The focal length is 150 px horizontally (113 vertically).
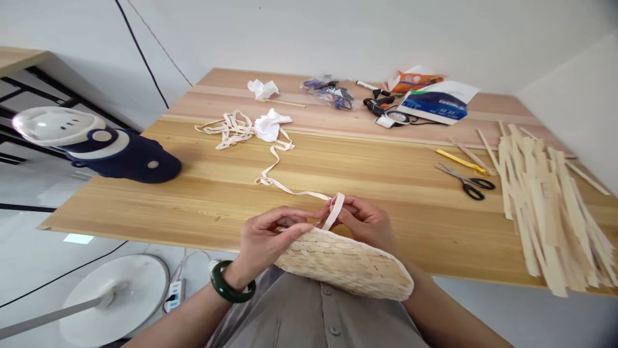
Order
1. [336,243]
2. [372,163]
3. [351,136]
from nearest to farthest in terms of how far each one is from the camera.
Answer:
[336,243] → [372,163] → [351,136]

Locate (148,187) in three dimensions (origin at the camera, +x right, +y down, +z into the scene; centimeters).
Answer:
(-35.5, 3.8, 34.2)

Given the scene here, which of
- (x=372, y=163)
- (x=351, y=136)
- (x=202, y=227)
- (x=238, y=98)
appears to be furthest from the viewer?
(x=238, y=98)

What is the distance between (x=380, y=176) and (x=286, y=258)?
0.301 m

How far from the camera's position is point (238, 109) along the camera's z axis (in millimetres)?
476

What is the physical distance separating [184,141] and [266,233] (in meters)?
0.410

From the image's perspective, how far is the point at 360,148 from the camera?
1.365 ft

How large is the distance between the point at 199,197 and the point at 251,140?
0.723ft

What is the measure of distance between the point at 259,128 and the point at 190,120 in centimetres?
22.0

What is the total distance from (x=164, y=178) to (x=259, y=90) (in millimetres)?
431

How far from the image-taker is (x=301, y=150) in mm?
401

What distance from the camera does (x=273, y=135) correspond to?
406mm

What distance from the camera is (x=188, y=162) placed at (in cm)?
36.6

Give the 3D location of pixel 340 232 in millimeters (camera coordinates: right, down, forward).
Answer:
(51, 117, 234)

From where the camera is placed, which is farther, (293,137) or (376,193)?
(293,137)

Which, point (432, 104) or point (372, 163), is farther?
point (432, 104)

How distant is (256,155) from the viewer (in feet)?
1.224

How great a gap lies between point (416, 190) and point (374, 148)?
171 millimetres

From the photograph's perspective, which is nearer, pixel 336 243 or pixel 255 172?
pixel 336 243

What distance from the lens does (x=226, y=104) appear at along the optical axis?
0.487 m

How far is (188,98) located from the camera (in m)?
0.507

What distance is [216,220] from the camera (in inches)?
11.83

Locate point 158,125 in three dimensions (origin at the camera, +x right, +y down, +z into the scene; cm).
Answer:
(-41.8, -18.2, 43.0)
